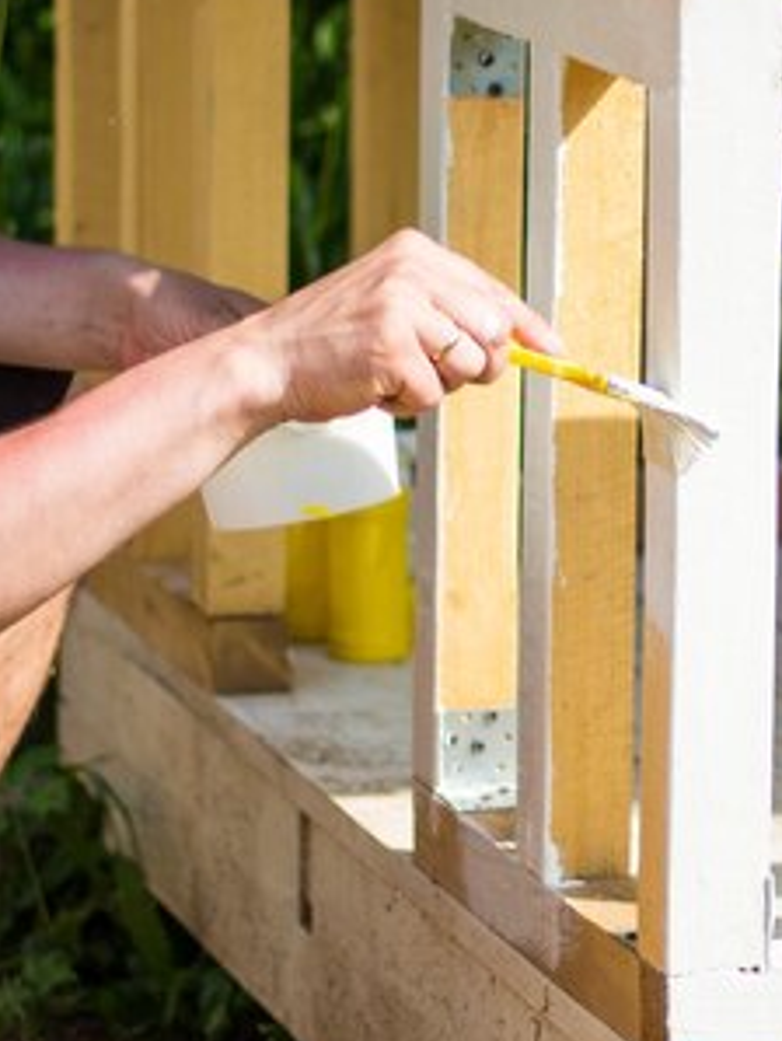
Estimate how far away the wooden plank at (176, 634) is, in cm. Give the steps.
Opposite edges: (86, 583), (292, 679)
Real size ≈ 25.9 cm
Size in pixels = sqrt((292 - 86)^2 + (679 - 583)^2) = 227 px
Focal length ≈ 3570 px
Distance from the camera = focal length * real size / size in pixels = 3570 * 25.9 / 227 = 407.3 cm
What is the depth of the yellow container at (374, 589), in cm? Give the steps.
Opposite edges: (373, 505), (375, 665)
Real size ≈ 18.7 cm
Size in pixels = sqrt((375 - 373)^2 + (665 - 505)^2) = 160 px
Distance from the camera = focal length * real size / size in pixels = 3570 * 18.7 / 160 = 417.2 cm
